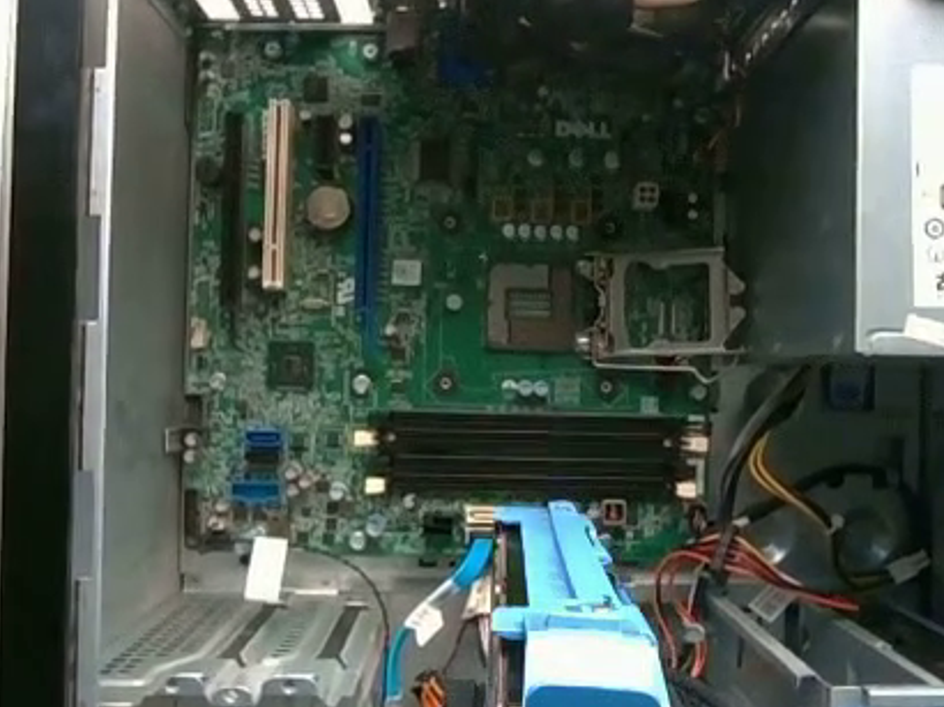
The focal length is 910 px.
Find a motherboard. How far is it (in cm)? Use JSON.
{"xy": [461, 291], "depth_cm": 42.6}
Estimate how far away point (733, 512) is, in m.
0.439
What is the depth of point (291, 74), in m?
0.425
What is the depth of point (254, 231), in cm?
41.1
